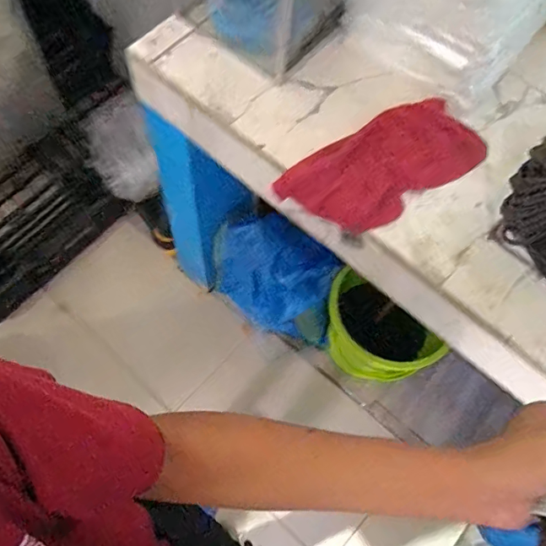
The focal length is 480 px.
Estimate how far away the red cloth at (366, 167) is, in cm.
72.6
